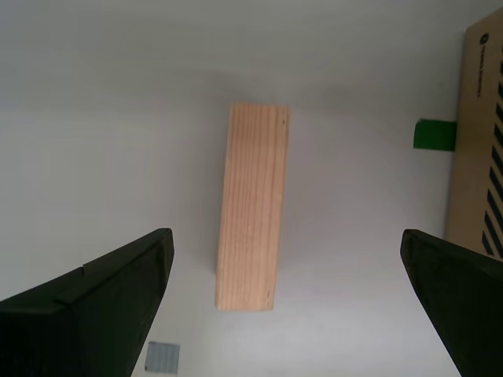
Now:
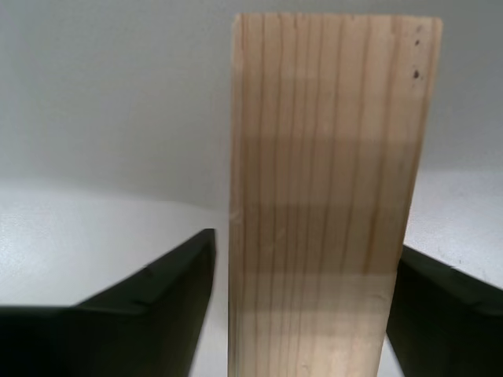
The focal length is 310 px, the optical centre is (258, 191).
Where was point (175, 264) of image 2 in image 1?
on the gripper
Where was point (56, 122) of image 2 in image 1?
[130, 145]
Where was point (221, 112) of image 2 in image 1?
[215, 145]
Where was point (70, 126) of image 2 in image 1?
[137, 148]
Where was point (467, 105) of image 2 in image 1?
[332, 147]
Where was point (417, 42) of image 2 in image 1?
[283, 113]
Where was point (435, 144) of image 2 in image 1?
[319, 165]
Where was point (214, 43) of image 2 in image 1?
[214, 113]
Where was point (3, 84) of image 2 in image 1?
[107, 126]
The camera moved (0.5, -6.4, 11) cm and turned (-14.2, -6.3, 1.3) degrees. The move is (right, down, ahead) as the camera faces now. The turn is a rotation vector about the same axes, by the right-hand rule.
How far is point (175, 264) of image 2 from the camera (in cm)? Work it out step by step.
In image 1: it moves with the camera, so can't triangulate
Estimated depth ≈ 7.6 cm
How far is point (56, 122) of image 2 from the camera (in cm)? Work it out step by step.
In image 1: (130, 145)
Lens distortion: small
Corrected for the turn = (130, 145) rotated by (14.2, 6.3, -1.3) degrees = (159, 68)
Shift in x = 159 − 56 = 103 px
Pixels from centre = 159 − 258 = -99 px
Depth = (focal length × move right − pixels from centre × move ahead) / shift = (310 × 0.5 − (-99) × 11) / 103 = (155 − (-1089)) / 103 = 1244 / 103 = 12.1 cm
